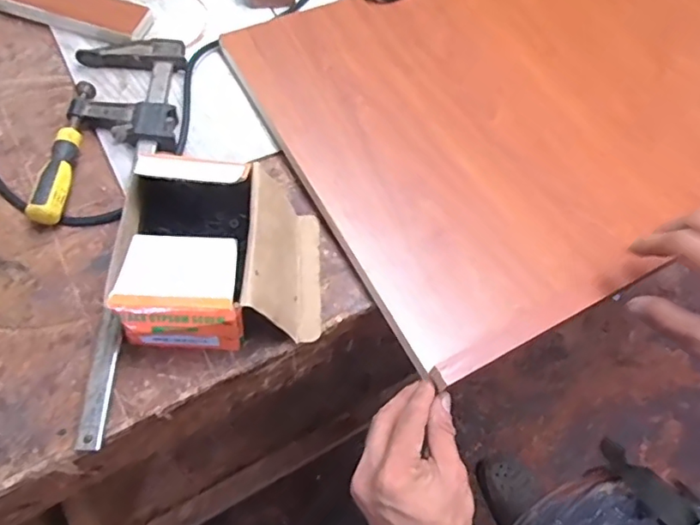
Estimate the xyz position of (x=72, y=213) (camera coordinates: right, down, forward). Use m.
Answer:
(-0.242, -0.043, 0.495)

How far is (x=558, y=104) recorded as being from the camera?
0.59 m

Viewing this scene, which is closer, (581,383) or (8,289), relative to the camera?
(8,289)

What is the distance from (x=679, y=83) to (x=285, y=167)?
444 millimetres

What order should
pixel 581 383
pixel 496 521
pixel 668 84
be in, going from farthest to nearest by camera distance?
pixel 581 383 → pixel 496 521 → pixel 668 84

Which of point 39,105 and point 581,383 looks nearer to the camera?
point 39,105

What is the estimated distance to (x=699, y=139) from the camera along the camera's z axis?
0.59 m

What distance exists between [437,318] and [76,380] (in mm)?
281

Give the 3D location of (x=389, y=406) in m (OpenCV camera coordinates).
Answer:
(0.031, 0.110, 0.437)

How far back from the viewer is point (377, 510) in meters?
0.39

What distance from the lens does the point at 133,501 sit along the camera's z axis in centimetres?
111.0

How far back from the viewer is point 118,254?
41.3cm

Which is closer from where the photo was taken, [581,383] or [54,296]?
[54,296]

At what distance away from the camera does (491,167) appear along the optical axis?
547mm

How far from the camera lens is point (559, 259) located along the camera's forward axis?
0.50 m

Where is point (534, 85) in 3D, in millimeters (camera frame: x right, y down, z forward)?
(193, -186, 597)

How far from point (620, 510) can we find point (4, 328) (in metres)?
0.51

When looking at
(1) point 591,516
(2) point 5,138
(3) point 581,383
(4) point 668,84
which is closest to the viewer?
(1) point 591,516

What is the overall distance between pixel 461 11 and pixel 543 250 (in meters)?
0.30

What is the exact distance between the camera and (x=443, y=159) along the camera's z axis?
54.7 cm

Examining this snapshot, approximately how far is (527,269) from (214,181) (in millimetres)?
276

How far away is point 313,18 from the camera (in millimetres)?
608

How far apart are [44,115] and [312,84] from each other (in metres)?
0.26
